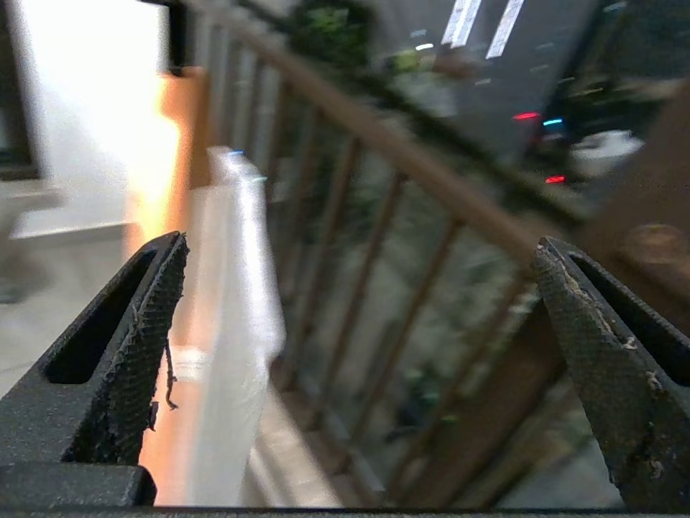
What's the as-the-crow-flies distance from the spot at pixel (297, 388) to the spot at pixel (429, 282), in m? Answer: Around 0.61 m, point to point.
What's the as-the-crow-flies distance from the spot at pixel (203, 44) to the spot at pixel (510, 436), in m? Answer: Around 1.12 m, point to point.
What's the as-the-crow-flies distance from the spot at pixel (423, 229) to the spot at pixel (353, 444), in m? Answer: Around 0.59 m, point to point.
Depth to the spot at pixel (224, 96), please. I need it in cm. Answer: 113 cm, roughly.
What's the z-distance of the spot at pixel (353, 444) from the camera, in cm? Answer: Its depth is about 105 cm.
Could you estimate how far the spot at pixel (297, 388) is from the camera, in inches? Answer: 47 in from the camera.
